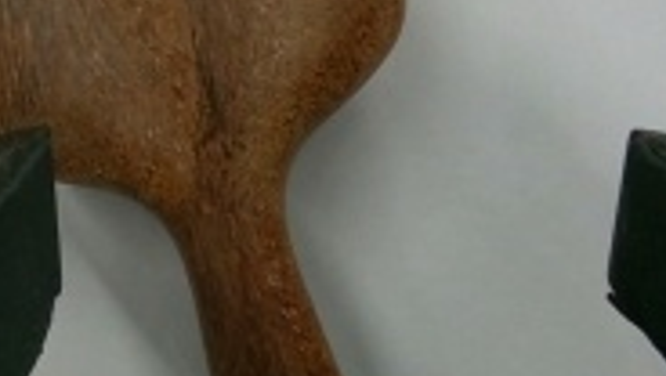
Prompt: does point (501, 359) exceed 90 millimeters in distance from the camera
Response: Yes

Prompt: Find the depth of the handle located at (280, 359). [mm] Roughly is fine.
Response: 125

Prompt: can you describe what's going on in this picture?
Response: a brown, wood-looking object with a wide top that narrows into a handle-like part lies on a plain pale surface. two dark gripper jaws show at the left and right edges, spread apart. the object runs off the top and bottom of the view, so only part of it can be seen.

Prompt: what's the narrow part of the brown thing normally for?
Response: probably holding it by hand

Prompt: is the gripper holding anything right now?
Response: no, the jaws are open

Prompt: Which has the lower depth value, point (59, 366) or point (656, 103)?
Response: point (59, 366)

